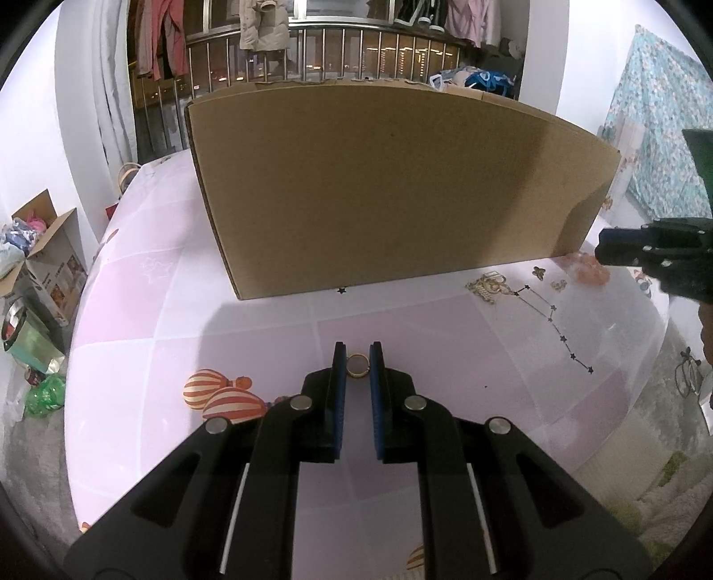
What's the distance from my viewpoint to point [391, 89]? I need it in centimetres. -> 8.9 centimetres
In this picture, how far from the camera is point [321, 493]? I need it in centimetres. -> 8.6 centimetres
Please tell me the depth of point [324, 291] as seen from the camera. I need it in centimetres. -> 16.6 centimetres
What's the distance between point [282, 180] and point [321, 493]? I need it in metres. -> 0.133 metres
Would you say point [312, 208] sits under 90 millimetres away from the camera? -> no
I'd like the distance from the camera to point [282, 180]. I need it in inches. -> 4.4 inches
